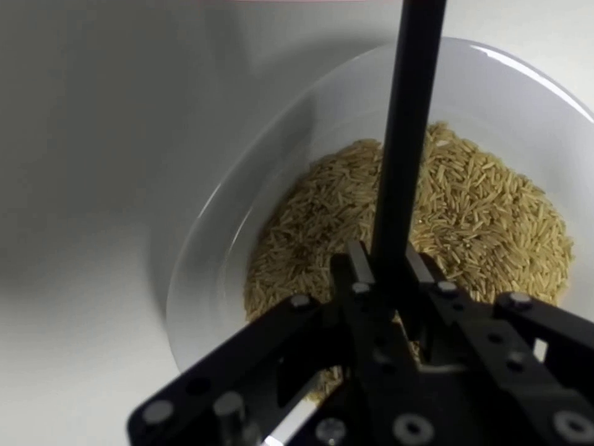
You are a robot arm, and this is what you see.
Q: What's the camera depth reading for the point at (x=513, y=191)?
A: 0.196 meters
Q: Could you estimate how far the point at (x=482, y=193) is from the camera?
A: 0.196 meters
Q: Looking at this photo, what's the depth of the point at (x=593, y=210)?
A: 0.195 meters
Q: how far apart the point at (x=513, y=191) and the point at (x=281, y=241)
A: 0.110 meters
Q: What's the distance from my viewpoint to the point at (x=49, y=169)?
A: 0.197 meters
